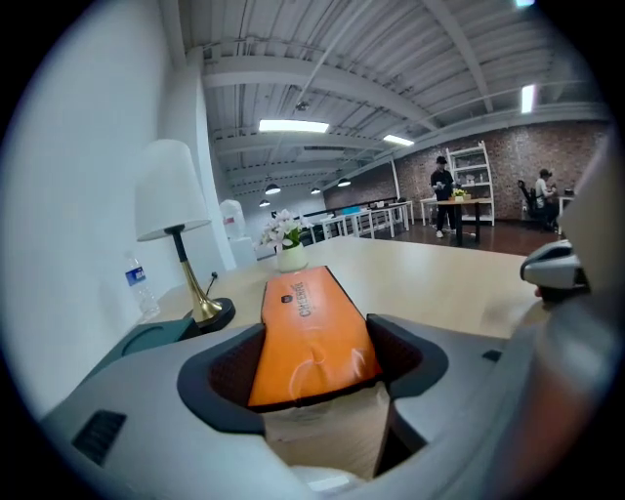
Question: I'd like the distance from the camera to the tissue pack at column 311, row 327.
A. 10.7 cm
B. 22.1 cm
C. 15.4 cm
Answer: A. 10.7 cm

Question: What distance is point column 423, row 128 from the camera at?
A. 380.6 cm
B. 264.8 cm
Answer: B. 264.8 cm

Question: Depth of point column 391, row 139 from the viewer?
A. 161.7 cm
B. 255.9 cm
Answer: B. 255.9 cm

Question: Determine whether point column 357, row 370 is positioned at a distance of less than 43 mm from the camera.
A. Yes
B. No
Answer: B. No

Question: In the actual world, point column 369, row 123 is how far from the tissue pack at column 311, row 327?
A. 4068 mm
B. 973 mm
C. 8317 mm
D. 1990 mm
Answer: A. 4068 mm

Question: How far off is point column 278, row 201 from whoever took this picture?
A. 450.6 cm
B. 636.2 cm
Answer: A. 450.6 cm

